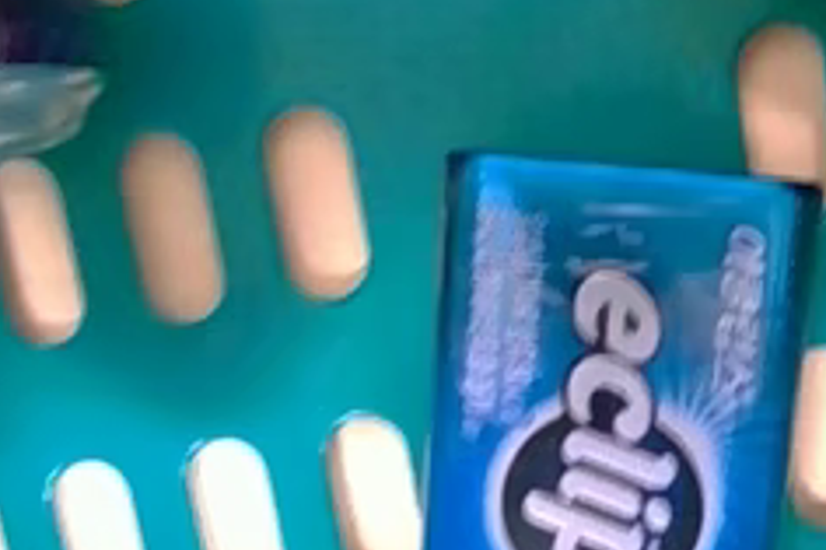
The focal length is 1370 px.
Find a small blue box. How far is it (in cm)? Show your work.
Location: (621, 331)
Opposite edges: (429, 497), (774, 529)
Size in the image = √((774 - 429)² + (529 - 497)²) = 346 px
Actual size ≈ 3.8 cm
Distance = focal length × actual size / size in the image = 1370 × 3.8 / 346 = 15.0 cm
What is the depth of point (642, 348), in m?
0.144
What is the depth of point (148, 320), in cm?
16.7
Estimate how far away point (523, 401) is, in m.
0.146
